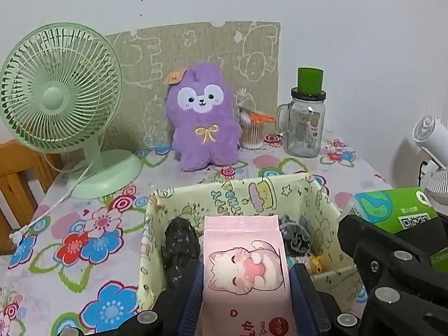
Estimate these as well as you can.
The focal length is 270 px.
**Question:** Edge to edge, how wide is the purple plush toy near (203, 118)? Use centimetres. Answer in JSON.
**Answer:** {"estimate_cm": 13.6}

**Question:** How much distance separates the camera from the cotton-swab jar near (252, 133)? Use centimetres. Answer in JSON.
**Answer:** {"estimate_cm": 56.8}

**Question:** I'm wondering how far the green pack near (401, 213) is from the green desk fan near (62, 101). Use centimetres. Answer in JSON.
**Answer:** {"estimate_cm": 41.5}

